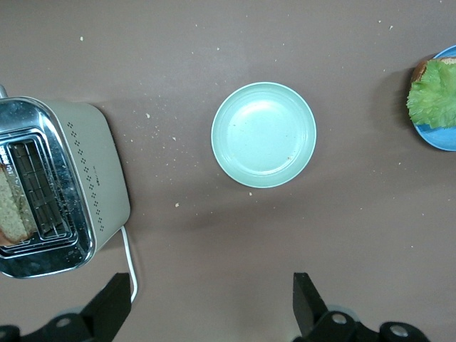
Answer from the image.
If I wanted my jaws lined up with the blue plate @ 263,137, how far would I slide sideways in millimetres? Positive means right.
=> +75
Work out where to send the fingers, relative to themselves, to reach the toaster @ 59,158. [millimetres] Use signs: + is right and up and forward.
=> [-215, +65, +202]
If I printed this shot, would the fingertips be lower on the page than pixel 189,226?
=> yes
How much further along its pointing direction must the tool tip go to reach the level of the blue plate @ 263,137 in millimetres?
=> 385
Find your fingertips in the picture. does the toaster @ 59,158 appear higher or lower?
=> higher
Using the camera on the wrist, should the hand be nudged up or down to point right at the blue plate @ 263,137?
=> up
